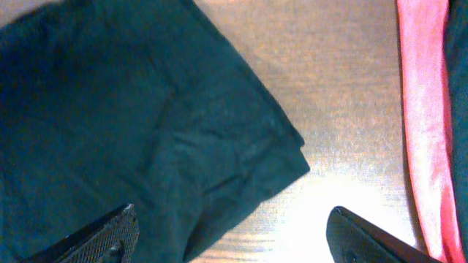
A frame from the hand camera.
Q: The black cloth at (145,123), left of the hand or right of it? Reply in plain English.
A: In this image, the black cloth at (145,123) sits on the gripper's left.
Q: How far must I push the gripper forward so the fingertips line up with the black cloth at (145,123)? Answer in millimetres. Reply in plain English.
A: Only counting the approach direction, the black cloth at (145,123) is forward of the fingertip plane by 165 millimetres.
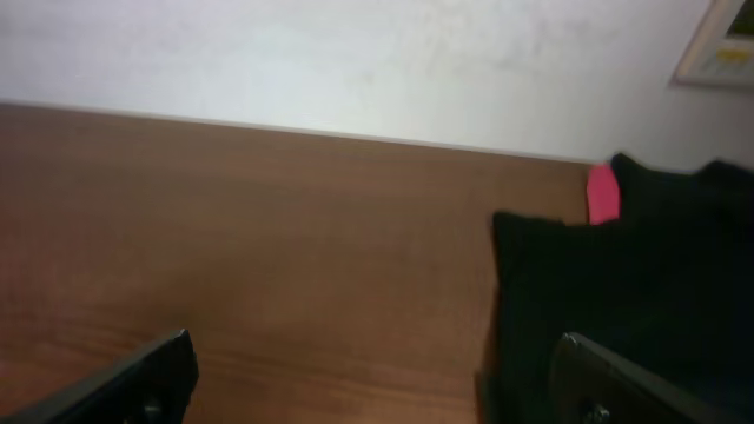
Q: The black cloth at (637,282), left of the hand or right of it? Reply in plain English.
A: In this image, the black cloth sits on the gripper's right.
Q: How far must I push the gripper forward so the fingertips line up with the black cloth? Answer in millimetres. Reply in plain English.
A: Only counting the approach direction, the black cloth is forward of the fingertip plane by 247 millimetres.
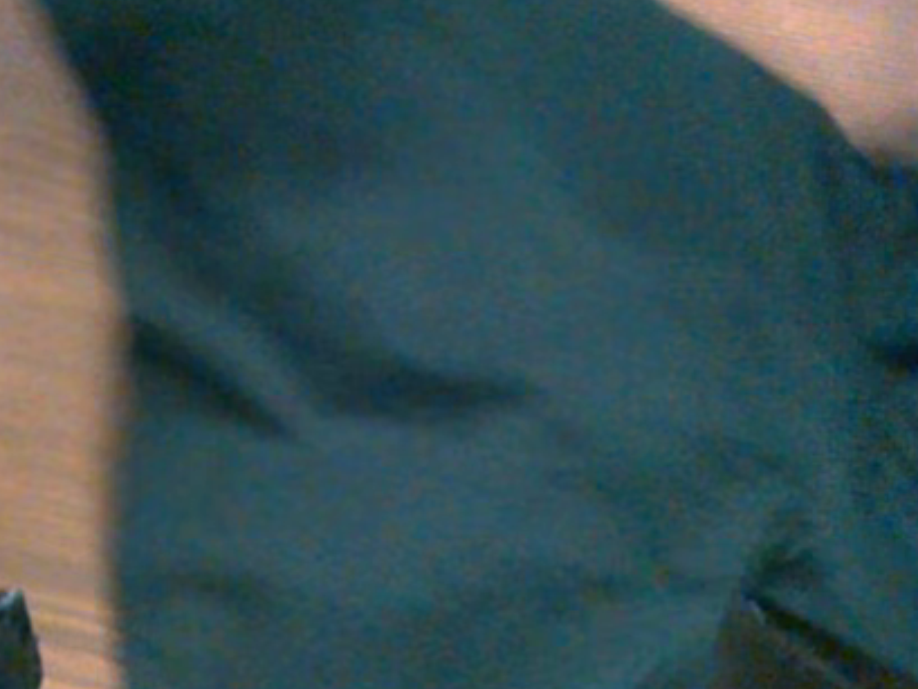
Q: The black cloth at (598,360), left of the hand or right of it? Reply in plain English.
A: In this image, the black cloth sits on the gripper's right.
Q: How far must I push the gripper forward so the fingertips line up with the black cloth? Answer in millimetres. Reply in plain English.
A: Only counting the approach direction, the black cloth is forward of the fingertip plane by 176 millimetres.
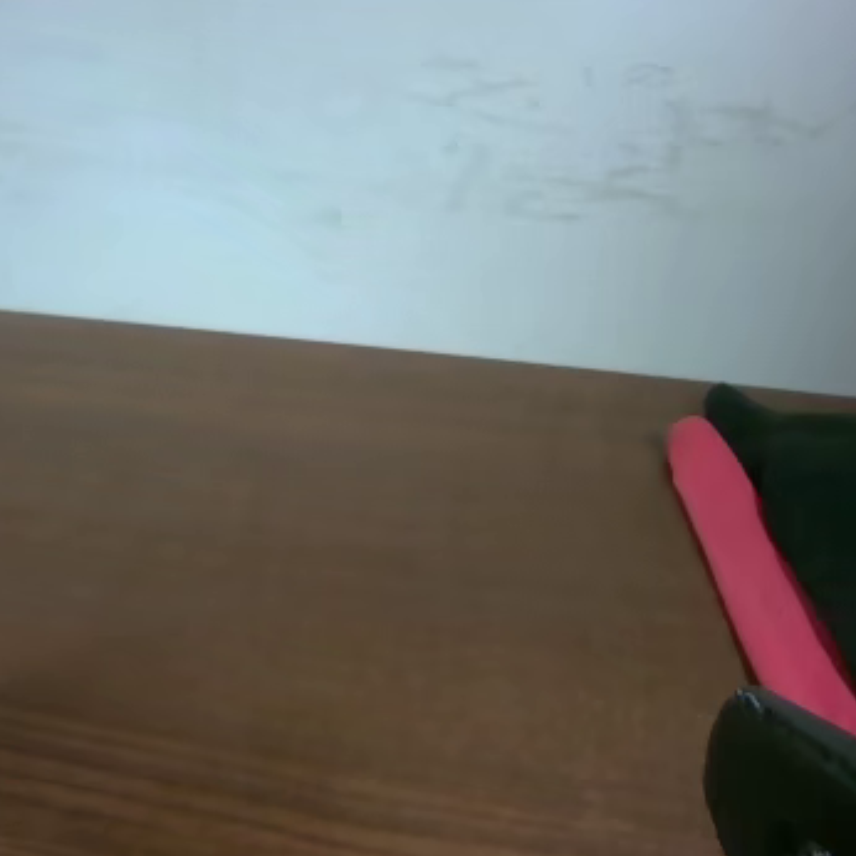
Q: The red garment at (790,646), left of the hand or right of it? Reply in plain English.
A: In this image, the red garment sits on the gripper's right.
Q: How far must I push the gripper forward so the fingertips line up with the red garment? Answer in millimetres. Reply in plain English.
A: Only counting the approach direction, the red garment is forward of the fingertip plane by 212 millimetres.
